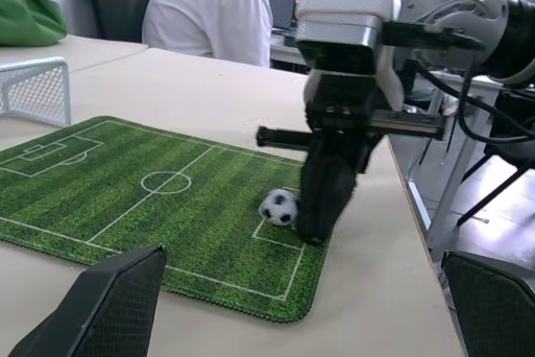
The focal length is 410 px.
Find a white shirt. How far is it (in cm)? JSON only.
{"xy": [207, 21], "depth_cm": 94.9}
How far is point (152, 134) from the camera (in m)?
0.386
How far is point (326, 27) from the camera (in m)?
0.216
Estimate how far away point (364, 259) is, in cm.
26.7
